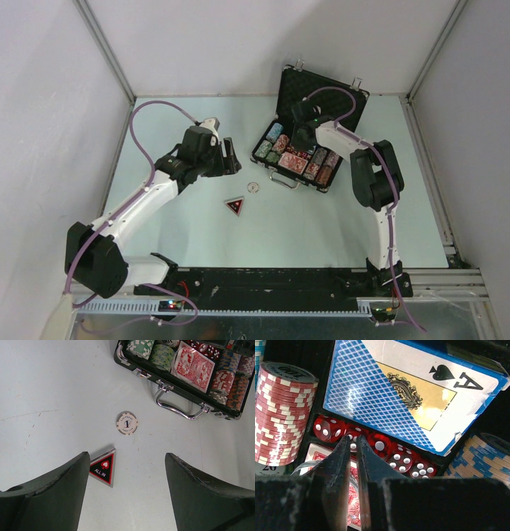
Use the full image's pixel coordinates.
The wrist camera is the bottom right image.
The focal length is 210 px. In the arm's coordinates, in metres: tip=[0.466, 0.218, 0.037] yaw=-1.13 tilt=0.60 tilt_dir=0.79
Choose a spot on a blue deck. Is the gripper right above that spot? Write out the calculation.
Blue deck: pixel (407, 382)
Where the gripper would land: (353, 438)
Offset right in the image ≈ 0.036 m
Offset up in the image ≈ 0.045 m
Image right, in the arm's axes = (cos(yaw), sin(yaw)) = (cos(-1.13), sin(-1.13)) = (0.427, -0.904)
Image up, in the arm's axes = (-sin(yaw), cos(yaw)) = (0.904, 0.427)
Move = offset right × image right + offset up × image up = 0.036 × (0.427, -0.904) + 0.045 × (0.904, 0.427) = (0.056, -0.013) m
New position = tip + move = (0.466, 0.218) + (0.056, -0.013) = (0.522, 0.205) m
Distance to move = √(0.056² + (-0.013)²) = 0.057 m
Lined up (within 0.02 m)? 0.057 ≥ 0.02, so no
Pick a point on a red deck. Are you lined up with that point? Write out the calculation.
Red deck: pixel (314, 451)
Where the gripper would land: (353, 438)
Offset right in the image ≈ -0.032 m
Offset up in the image ≈ -0.015 m
Image right, in the arm's axes = (cos(yaw), sin(yaw)) = (cos(-1.13), sin(-1.13)) = (0.427, -0.904)
Image up, in the arm's axes = (-sin(yaw), cos(yaw)) = (0.904, 0.427)
Move = offset right × image right + offset up × image up = -0.032 × (0.427, -0.904) + (-0.015) × (0.904, 0.427) = (-0.027, 0.023) m
New position = tip + move = (0.466, 0.218) + (-0.027, 0.023) = (0.439, 0.241) m
Distance to move = √((-0.027)² + 0.023²) = 0.035 m
Lined up (within 0.02 m)? 0.035 ≥ 0.02, so no
